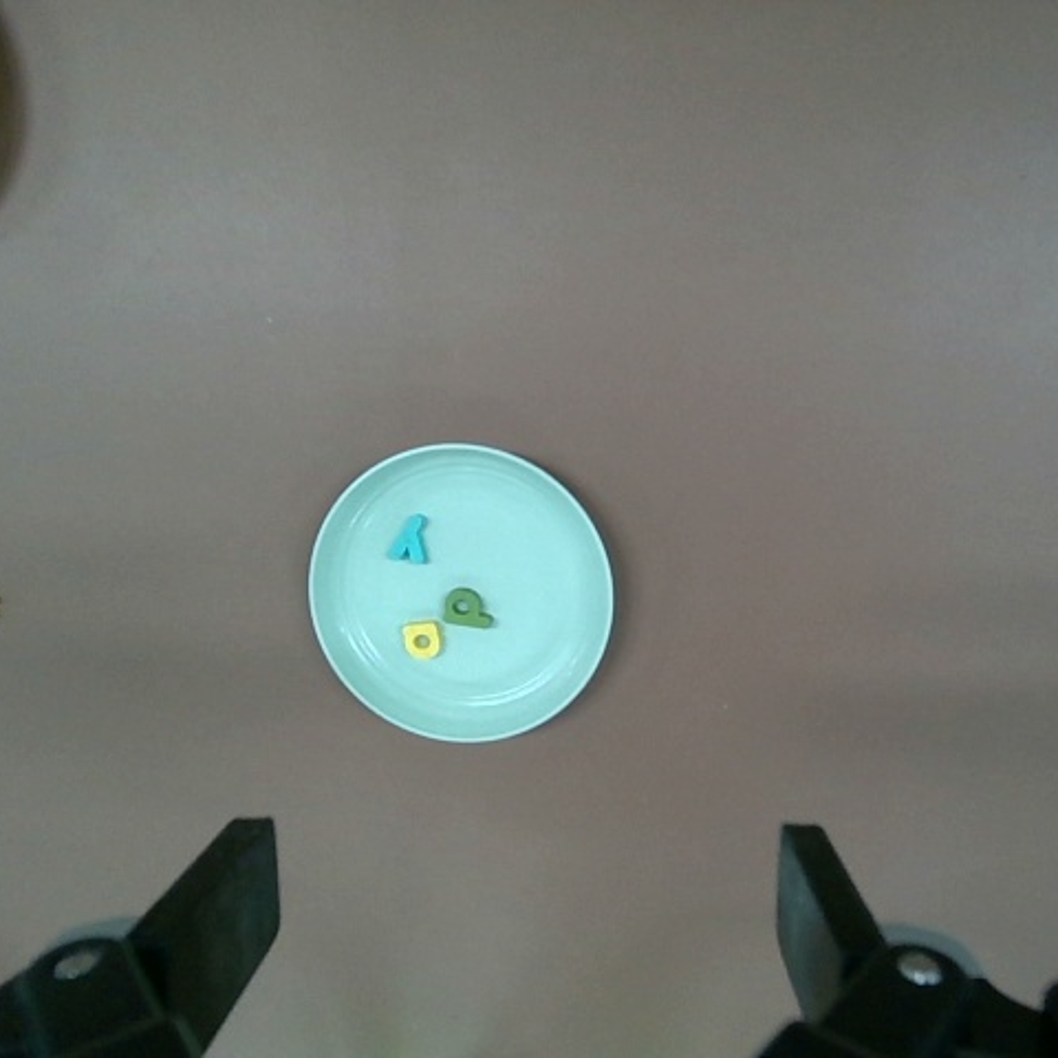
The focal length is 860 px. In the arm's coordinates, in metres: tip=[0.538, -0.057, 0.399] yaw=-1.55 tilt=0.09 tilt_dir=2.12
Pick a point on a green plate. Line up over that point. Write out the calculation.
Green plate: pixel (545, 554)
Spot straight below the gripper: (618, 524)
Offset right in the picture ≈ -0.047 m
Offset up in the picture ≈ -0.019 m
Picture right, in the arm's axes = (cos(yaw), sin(yaw)) = (cos(-1.55), sin(-1.55)) = (0.021, -1.000)
Picture up, in the arm's axes = (-sin(yaw), cos(yaw)) = (1.000, 0.021)
Move = offset right × picture right + offset up × picture up = -0.047 × (0.021, -1.000) + (-0.019) × (1.000, 0.021) = (-0.020, 0.047) m
New position = tip + move = (0.538, -0.057) + (-0.020, 0.047) = (0.518, -0.010) m
Length of the move = √((-0.020)² + 0.047²) = 0.051 m
Lined up to begin with (within 0.02 m)? 0.051 ≥ 0.02, so no
